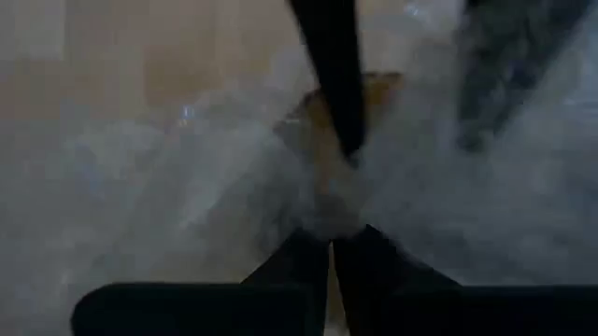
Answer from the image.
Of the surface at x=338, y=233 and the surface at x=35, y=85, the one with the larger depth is the surface at x=35, y=85.
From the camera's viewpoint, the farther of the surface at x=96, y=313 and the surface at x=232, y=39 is the surface at x=232, y=39.
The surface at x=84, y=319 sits 3.5cm from the camera.
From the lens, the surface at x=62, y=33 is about 16.9cm away.
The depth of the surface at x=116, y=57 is 17.4cm.
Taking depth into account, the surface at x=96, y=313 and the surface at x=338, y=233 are 6.3cm apart.
